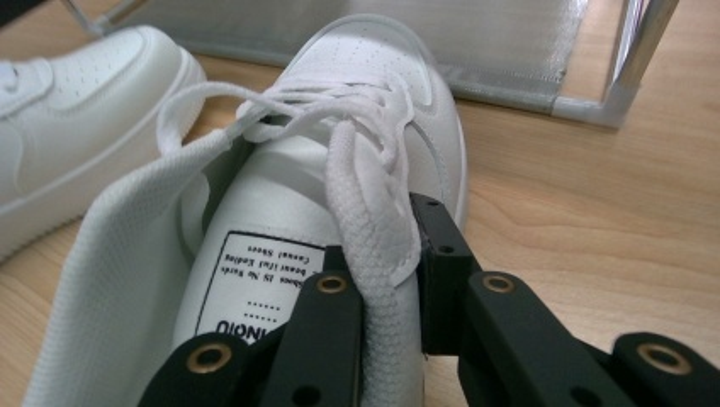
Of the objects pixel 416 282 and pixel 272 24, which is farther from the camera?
pixel 272 24

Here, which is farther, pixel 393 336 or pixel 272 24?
pixel 272 24

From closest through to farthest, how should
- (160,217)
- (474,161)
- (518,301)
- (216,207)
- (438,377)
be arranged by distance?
(518,301)
(160,217)
(216,207)
(438,377)
(474,161)

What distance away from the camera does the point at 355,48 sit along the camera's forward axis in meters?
0.184

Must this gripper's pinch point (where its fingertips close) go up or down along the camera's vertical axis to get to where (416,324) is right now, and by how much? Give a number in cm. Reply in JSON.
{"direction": "down", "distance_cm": 1.9}

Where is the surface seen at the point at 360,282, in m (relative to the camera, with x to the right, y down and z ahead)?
(0.000, 0.016, 0.073)

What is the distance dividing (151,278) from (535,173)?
0.179 meters

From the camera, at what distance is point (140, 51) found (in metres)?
0.233

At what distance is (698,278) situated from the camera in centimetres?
15.0

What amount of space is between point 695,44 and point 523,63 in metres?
0.099

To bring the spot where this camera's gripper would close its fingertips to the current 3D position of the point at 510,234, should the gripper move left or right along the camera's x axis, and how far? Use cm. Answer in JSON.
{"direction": "right", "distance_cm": 6.3}

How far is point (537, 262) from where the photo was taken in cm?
16.6

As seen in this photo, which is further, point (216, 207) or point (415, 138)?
point (415, 138)

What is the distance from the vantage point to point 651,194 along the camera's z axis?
174mm

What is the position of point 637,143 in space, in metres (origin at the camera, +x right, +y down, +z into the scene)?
(0.146, -0.031, 0.192)

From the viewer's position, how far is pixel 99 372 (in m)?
0.079

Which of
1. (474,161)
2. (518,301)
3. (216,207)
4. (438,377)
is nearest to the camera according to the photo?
(518,301)

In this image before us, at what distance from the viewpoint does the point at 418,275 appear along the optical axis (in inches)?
3.22

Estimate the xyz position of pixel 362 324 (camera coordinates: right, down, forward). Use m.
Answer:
(0.001, 0.022, 0.068)

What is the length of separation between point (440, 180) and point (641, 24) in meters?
0.118

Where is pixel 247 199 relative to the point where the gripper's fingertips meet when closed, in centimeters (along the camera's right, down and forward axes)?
(-4.3, -0.8, 0.0)

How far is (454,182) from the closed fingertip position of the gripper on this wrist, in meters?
0.055

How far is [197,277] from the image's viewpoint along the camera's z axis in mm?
100

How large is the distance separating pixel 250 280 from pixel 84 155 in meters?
0.183

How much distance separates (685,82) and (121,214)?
281 millimetres

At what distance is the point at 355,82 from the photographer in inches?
6.59
